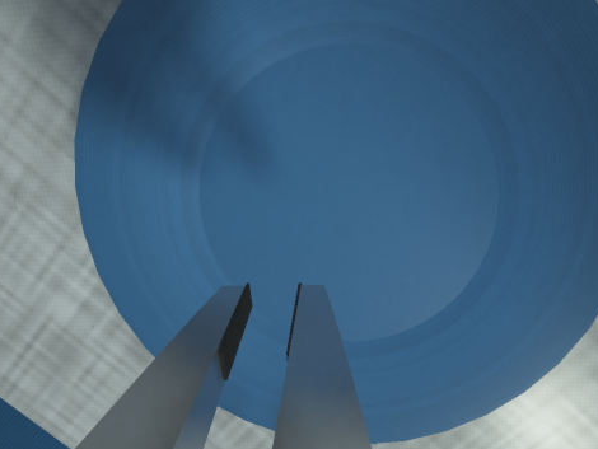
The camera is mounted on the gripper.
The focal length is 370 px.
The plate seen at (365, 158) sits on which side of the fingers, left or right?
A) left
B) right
B
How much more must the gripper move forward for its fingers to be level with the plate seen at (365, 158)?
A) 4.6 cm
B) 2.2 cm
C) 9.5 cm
A
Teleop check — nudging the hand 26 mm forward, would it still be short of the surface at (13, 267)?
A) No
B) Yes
B
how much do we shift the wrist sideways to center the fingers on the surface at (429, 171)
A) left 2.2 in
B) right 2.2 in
B
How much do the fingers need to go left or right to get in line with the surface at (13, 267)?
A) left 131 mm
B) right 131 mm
A
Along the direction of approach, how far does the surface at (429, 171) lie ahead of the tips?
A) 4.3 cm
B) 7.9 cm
A
